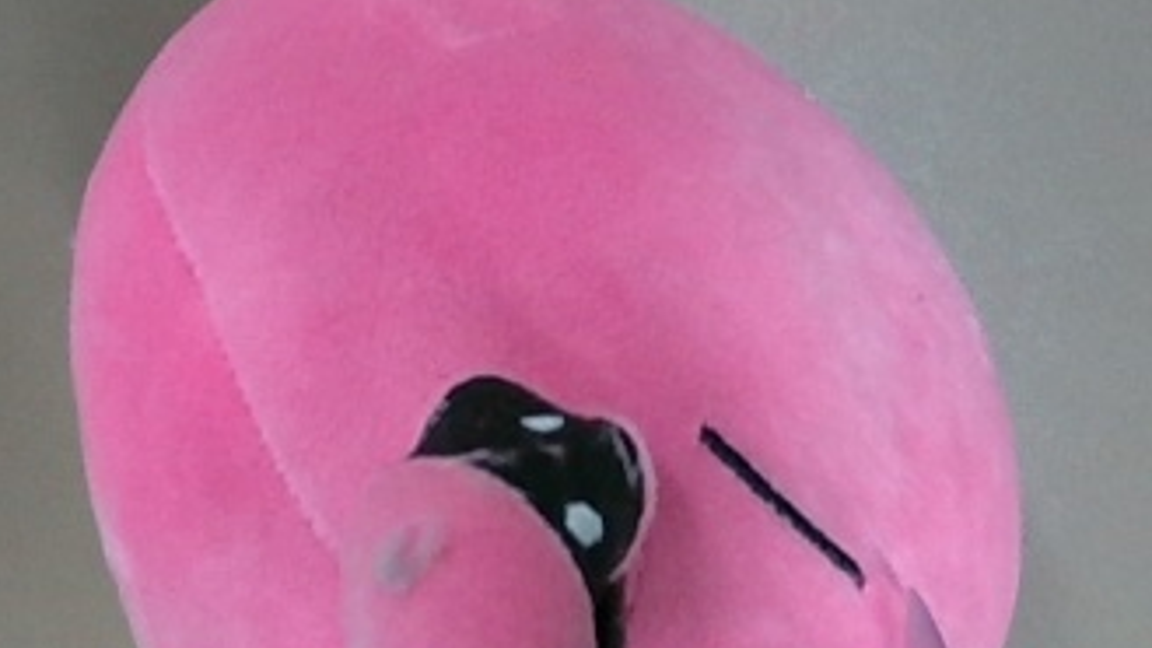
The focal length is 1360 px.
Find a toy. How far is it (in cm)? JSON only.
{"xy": [435, 173], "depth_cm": 26.0}
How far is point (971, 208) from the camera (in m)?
0.355
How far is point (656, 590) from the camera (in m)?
0.212
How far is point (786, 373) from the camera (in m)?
0.246
